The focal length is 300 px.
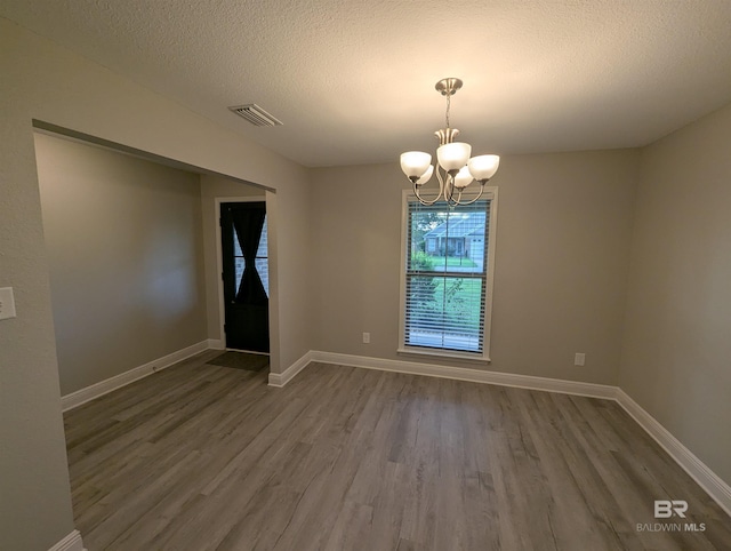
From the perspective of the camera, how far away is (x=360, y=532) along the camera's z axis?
5.35 ft

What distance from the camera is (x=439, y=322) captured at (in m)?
3.54

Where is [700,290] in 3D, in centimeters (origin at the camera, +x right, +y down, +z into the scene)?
(235, 11, 209)

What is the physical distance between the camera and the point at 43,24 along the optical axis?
125 cm

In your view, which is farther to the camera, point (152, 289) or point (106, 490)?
point (152, 289)

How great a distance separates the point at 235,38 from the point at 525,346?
3536mm

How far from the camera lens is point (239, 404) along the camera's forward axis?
9.59 ft

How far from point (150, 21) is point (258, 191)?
2.78 m

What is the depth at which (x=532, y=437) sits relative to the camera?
8.04ft

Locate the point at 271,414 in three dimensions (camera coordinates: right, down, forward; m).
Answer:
(-0.87, 1.28, 2.76)

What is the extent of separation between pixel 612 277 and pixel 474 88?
2.45m

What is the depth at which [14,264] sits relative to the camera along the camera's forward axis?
1.26 metres

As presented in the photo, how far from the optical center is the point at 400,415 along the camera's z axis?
9.05 feet

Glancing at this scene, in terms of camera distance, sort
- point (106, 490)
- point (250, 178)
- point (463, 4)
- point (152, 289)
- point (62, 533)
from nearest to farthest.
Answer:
point (463, 4), point (62, 533), point (106, 490), point (250, 178), point (152, 289)

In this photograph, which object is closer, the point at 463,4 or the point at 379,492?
the point at 463,4

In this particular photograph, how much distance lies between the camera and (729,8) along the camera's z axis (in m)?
1.15

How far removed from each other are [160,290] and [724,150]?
526 centimetres

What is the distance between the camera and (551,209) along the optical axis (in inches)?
121

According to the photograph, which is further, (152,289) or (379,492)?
(152,289)

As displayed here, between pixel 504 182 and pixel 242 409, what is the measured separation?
136 inches

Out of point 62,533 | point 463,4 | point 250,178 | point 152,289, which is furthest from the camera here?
point 152,289

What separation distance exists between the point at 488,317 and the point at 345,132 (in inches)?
94.9

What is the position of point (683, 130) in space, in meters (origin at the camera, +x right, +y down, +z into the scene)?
(2.44, -1.11, 2.29)
